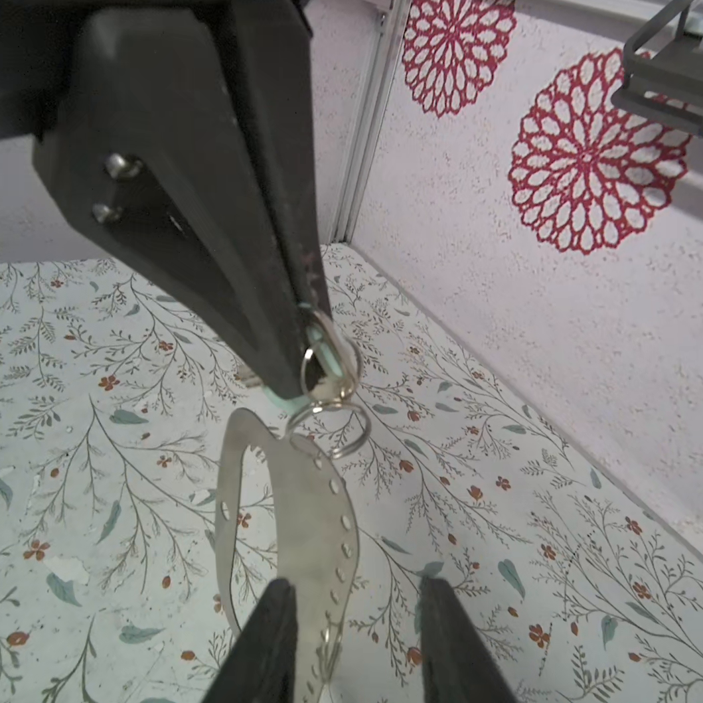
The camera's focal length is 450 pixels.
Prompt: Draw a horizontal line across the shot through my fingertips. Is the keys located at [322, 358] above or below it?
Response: Above.

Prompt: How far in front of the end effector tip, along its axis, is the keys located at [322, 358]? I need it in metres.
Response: 0.036m.

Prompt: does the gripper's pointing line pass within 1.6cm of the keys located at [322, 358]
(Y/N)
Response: N.

